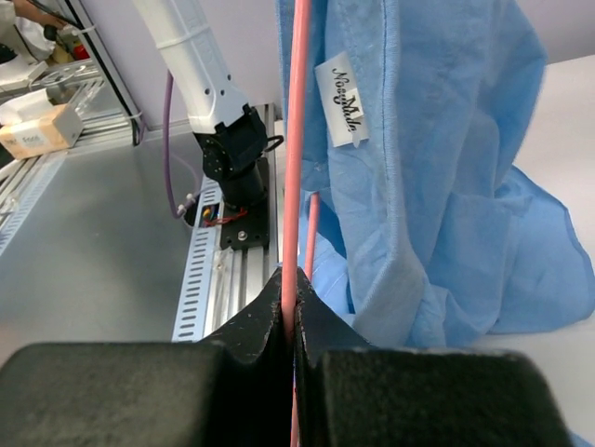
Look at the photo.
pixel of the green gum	not in this picture
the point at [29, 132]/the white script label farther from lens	point at [29, 132]
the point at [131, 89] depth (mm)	739
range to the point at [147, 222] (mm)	586
